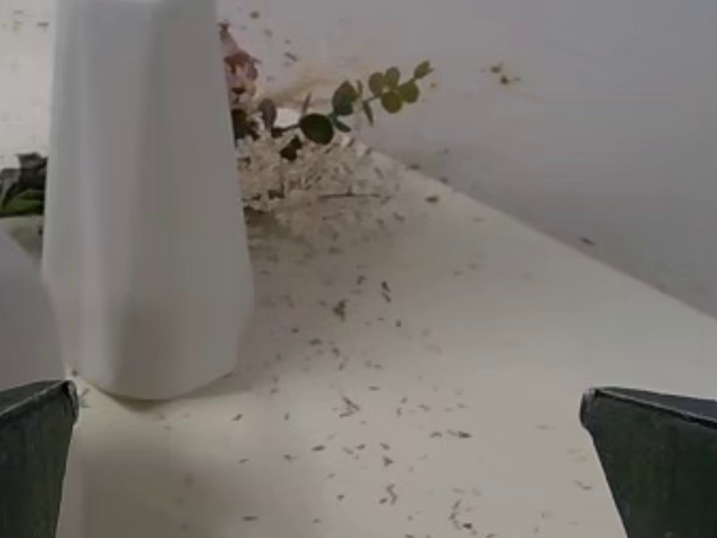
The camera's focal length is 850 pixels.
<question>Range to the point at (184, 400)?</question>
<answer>29.9 cm</answer>
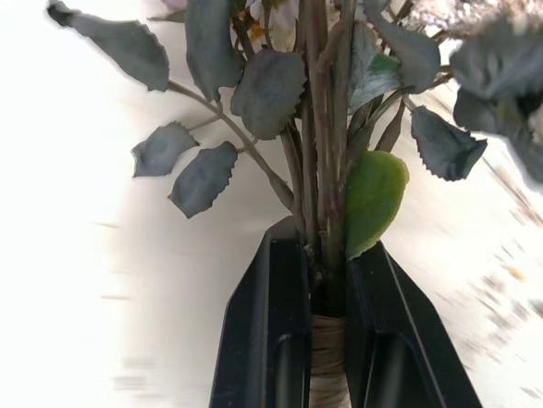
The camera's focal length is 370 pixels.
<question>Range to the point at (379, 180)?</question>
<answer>7.9 cm</answer>
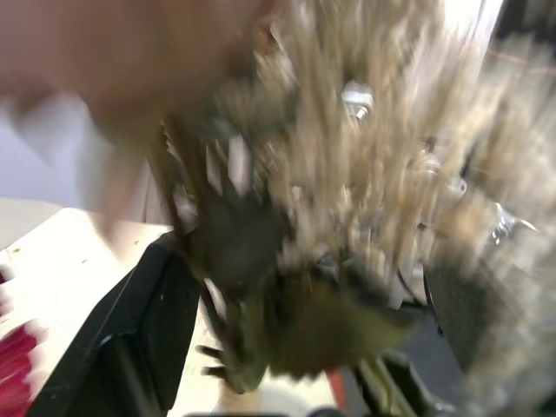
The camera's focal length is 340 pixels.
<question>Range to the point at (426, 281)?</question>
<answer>8.9 cm</answer>
